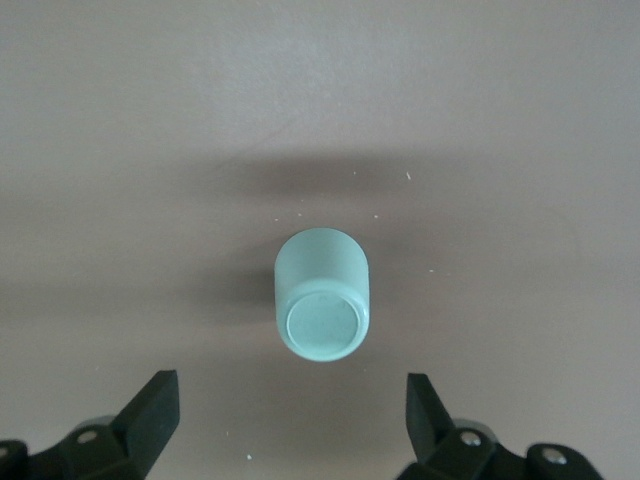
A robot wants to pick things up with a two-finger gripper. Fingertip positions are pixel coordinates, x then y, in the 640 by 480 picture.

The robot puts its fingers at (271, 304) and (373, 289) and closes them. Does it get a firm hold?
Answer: Yes

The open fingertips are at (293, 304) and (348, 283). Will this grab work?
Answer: No

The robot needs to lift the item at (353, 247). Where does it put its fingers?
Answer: [[263, 299], [380, 292]]

